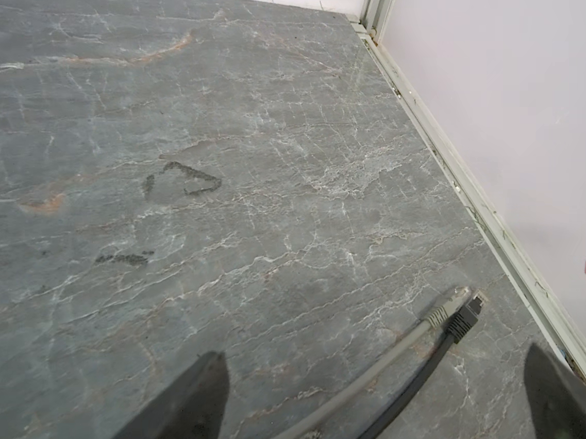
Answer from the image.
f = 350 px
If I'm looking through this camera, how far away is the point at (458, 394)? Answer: about 0.213 metres
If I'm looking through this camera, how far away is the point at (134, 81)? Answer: about 0.333 metres
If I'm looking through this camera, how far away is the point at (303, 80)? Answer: about 0.377 metres
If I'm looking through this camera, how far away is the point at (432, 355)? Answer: about 0.224 metres
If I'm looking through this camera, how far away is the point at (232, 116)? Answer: about 0.326 metres
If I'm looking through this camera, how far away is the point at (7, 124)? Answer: about 0.287 metres
